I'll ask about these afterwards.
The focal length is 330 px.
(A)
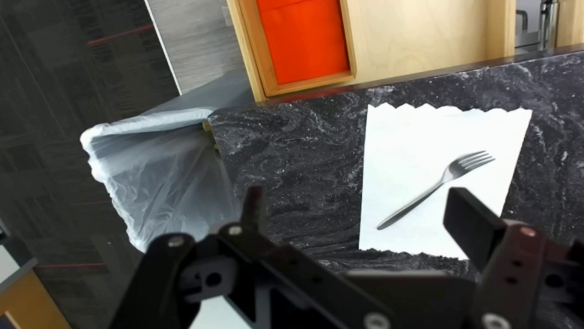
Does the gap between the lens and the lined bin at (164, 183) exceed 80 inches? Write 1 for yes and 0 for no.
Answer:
0
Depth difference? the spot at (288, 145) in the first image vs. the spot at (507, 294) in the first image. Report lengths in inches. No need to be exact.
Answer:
around 17 inches
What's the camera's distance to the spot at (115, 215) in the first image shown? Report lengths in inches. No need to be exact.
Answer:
around 78 inches
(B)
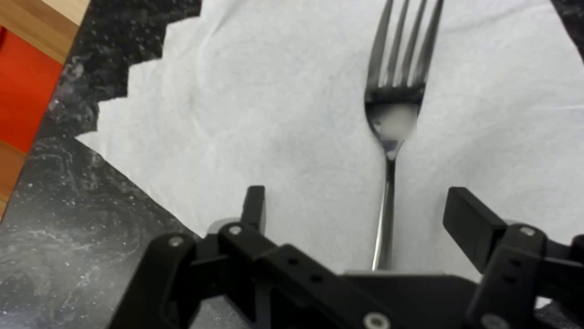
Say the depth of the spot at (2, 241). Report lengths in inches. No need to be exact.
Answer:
around 8 inches
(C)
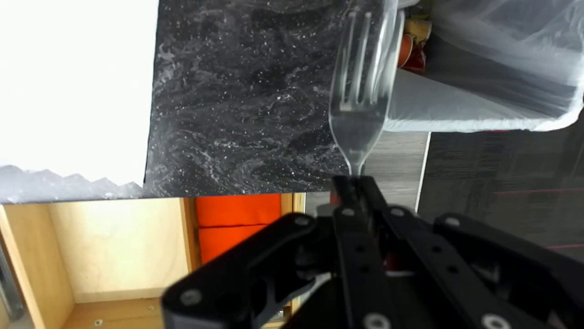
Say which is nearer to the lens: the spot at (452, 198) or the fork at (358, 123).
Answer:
the fork at (358, 123)
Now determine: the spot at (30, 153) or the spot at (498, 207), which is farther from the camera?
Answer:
the spot at (498, 207)
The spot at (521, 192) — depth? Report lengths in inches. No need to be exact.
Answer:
around 63 inches
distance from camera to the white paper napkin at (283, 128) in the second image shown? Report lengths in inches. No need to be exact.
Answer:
around 6 inches
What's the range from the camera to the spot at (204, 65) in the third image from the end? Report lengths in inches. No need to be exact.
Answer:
around 58 inches
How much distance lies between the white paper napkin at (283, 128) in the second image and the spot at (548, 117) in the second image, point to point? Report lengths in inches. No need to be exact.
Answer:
around 5 inches
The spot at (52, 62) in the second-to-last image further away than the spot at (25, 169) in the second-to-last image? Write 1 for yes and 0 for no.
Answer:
1
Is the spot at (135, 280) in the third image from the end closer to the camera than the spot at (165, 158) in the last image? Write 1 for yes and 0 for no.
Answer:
1
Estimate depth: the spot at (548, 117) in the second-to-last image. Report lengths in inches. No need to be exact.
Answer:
around 6 inches
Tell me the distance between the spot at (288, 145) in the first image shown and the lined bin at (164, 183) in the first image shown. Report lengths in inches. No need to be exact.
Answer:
around 25 inches
